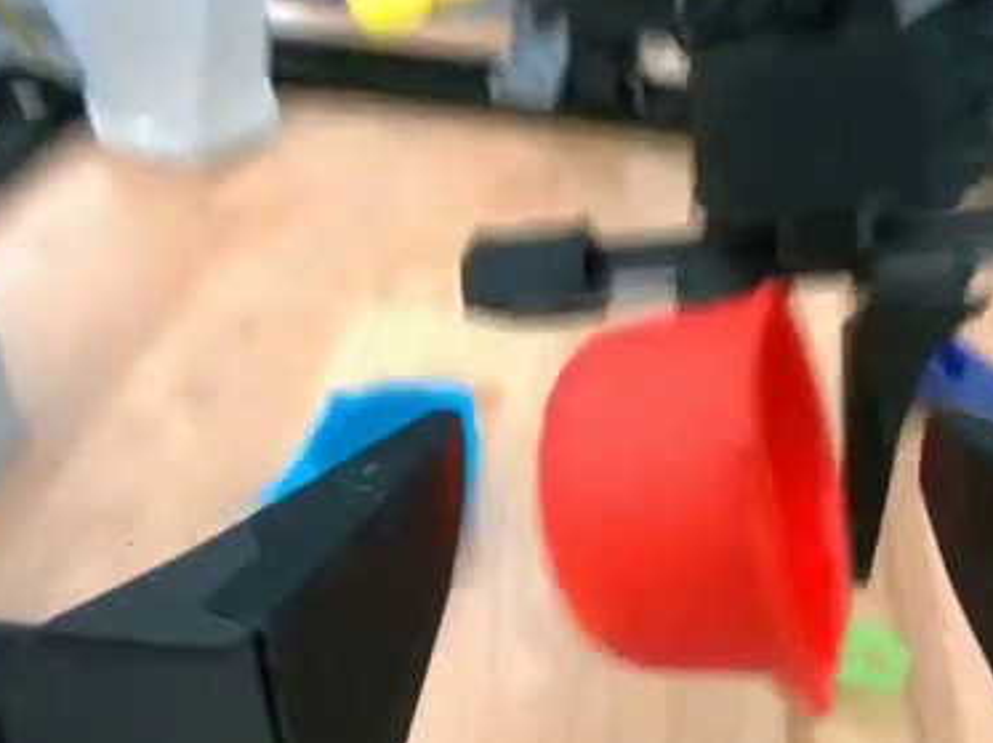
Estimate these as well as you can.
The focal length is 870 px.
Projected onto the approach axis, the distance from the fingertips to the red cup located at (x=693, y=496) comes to 3 cm.
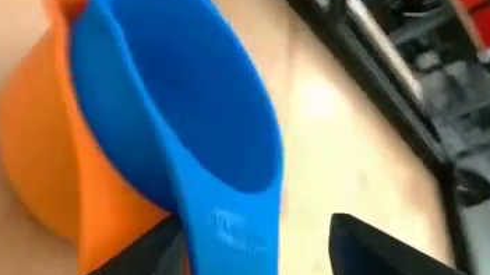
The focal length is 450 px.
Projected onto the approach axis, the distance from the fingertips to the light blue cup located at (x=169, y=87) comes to 7 cm.
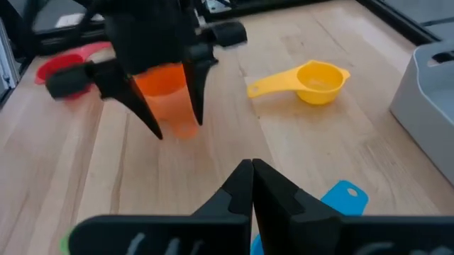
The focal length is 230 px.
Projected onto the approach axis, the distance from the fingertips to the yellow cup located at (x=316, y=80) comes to 25 cm.
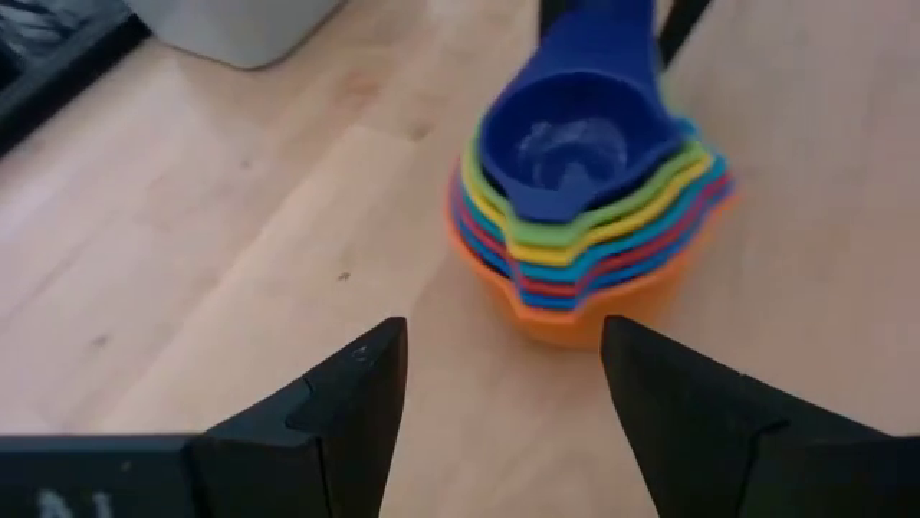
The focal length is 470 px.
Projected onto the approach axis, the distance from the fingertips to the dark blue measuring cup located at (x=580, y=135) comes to 5 cm.
